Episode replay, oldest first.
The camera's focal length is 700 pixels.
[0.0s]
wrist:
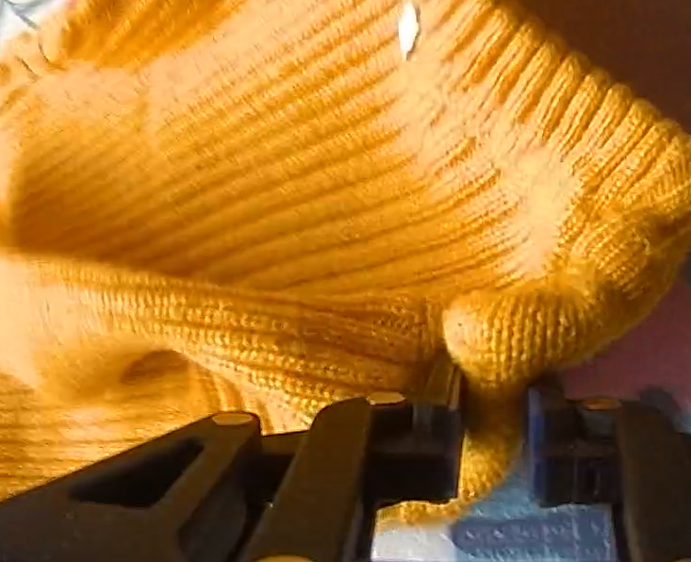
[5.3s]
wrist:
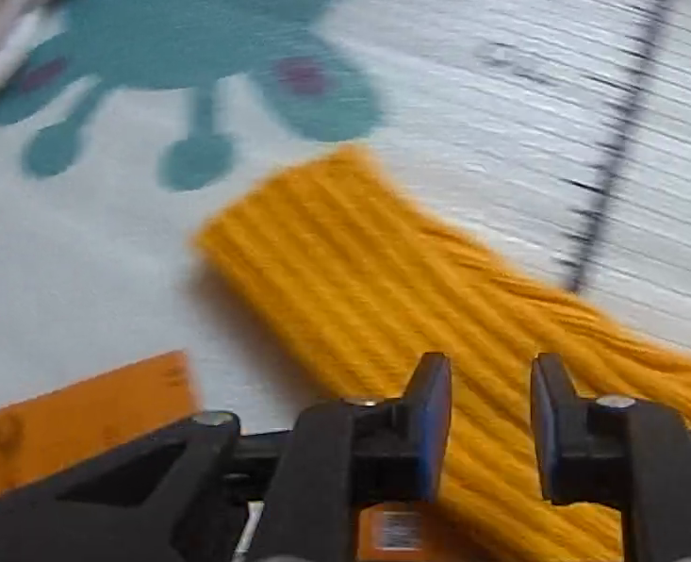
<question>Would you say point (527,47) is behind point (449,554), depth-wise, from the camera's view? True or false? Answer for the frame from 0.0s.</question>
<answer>False.</answer>
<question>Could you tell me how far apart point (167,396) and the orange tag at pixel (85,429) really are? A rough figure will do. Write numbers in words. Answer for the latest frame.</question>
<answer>Three centimetres.</answer>
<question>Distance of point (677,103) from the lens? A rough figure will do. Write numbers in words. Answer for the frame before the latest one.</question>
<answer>Nineteen centimetres.</answer>
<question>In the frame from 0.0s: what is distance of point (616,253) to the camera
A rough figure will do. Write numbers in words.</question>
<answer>Thirteen centimetres.</answer>
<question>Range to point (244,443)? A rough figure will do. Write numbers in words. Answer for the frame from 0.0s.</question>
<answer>Nine centimetres.</answer>
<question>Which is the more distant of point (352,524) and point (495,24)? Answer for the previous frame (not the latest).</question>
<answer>Point (495,24).</answer>
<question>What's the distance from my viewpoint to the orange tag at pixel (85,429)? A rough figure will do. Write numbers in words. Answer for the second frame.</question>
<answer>Twenty-two centimetres.</answer>
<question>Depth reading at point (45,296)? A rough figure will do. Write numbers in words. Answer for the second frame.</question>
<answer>Twenty-four centimetres.</answer>
